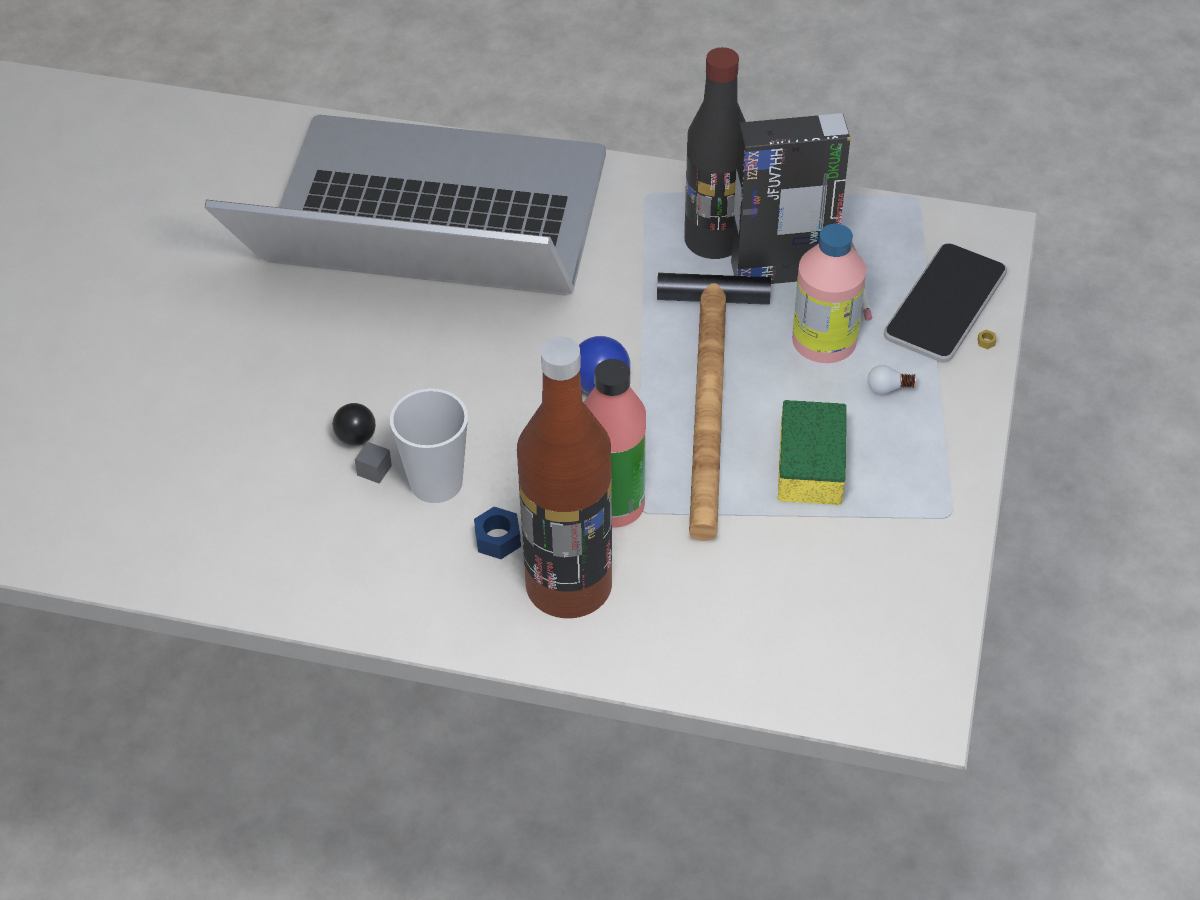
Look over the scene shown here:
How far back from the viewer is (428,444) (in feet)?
5.992

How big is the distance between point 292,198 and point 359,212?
73 millimetres

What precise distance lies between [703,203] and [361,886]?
2.881 ft

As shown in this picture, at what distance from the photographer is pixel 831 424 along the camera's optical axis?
1.818 metres

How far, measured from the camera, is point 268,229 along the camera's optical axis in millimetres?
1870

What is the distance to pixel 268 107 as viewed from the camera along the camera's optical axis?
85.16 inches

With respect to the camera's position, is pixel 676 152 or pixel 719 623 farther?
pixel 676 152

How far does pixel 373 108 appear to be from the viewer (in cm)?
311.1

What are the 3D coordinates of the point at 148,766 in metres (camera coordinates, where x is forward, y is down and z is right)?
(2.371, 0.373, -0.532)

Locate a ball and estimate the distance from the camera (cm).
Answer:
[353,424], 183.2 cm

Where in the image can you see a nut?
[497,522]

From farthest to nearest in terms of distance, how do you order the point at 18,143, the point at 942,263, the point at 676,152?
the point at 676,152 > the point at 18,143 > the point at 942,263

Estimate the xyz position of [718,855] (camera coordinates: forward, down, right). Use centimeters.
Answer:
(229.0, 46.2, 13.5)

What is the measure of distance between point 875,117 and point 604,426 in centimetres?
153.2

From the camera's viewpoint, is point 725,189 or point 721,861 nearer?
point 725,189

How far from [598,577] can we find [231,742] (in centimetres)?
84.6

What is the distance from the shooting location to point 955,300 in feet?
6.424

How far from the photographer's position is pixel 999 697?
95.28 inches

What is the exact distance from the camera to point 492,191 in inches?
81.00
